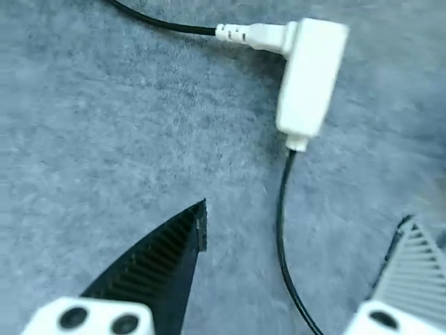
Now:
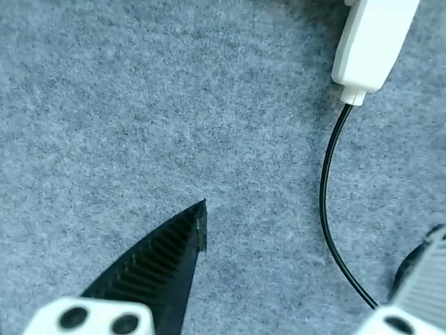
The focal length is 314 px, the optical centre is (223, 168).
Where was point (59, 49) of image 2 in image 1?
[42, 99]
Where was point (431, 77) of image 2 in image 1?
[374, 123]
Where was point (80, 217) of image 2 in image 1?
[53, 254]
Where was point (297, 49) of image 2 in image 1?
[248, 98]
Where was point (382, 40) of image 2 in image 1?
[311, 90]
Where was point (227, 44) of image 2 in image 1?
[186, 94]
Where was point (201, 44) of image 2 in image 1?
[162, 94]
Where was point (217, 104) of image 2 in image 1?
[178, 148]
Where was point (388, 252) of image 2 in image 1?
[351, 296]
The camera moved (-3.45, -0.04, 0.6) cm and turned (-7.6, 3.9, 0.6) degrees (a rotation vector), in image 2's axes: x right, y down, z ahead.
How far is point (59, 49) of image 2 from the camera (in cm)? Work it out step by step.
In image 1: (42, 99)
Lens distortion: small
Without the rotation = (42, 99) rotated by (7.6, -3.9, -0.6) degrees = (3, 52)
Disparity in x = 3 - 59 = -56 px
Pixels from centre = 3 - 223 = -220 px
Depth = (focal length * move right - pixels from centre * move ahead) / disparity = (314 * (-3.45) - (-220) * 0.6) / (-56) = (-1083.3 - (-132)) / (-56) = -951.3 / (-56) = 17.0 cm
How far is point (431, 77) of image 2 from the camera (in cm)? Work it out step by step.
In image 1: (374, 123)
Lens distortion: small
Without the rotation = (374, 123) rotated by (7.6, -3.9, -0.6) degrees = (352, 80)
Disparity in x = 352 - 431 = -79 px
Pixels from centre = 352 - 223 = 129 px
Depth = (focal length * move right - pixels from centre * move ahead) / disparity = (314 * (-3.45) - 129 * 0.6) / (-79) = (-1083.3 - 77.4) / (-79) = -1160.7 / (-79) = 14.7 cm
